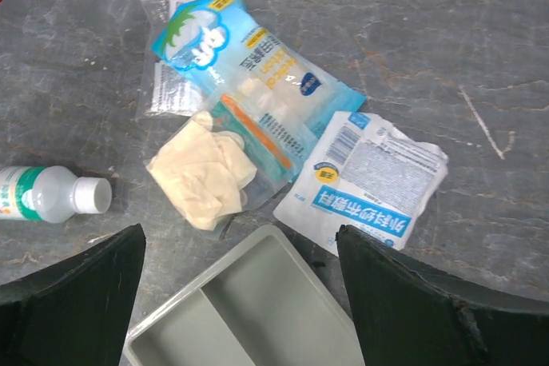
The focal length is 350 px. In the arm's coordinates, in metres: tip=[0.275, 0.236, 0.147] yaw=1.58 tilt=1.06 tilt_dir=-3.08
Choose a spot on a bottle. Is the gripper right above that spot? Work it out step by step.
Bottle: pixel (39, 193)
Where the gripper would land: (254, 240)
Gap right in the picture ~ -0.163 m
Gap up in the picture ~ 0.034 m
Picture right, in the arm's axes = (cos(yaw), sin(yaw)) = (cos(1.58), sin(1.58)) = (-0.009, 1.000)
Picture up, in the arm's axes = (-sin(yaw), cos(yaw)) = (-1.000, -0.009)
Move = gap right * picture right + gap up * picture up = -0.163 * (-0.009, 1.000) + 0.034 * (-1.000, -0.009) = (-0.033, -0.163) m
Goal = tip + move = (0.275, 0.236) + (-0.033, -0.163) = (0.242, 0.073) m
Length of the move = sqrt((-0.033)**2 + (-0.163)**2) = 0.166 m
Lined up (within 0.02 m)? 0.166 >= 0.02, so no
